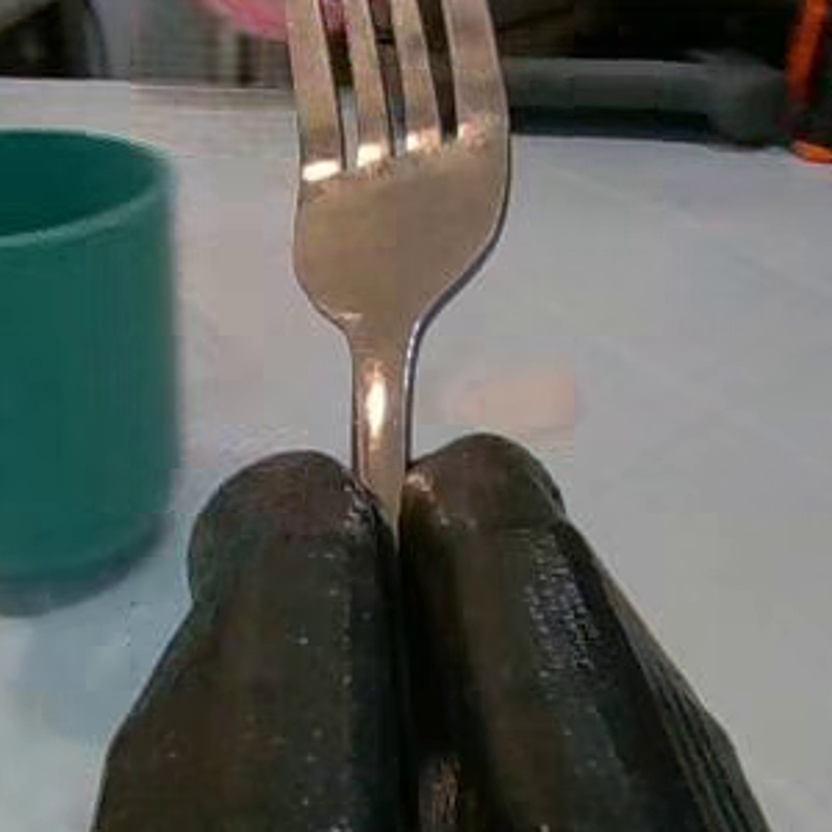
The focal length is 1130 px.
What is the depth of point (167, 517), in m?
0.293
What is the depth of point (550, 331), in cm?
38.8
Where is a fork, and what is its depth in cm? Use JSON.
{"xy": [403, 189], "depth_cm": 12.0}
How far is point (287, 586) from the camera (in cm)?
7.2
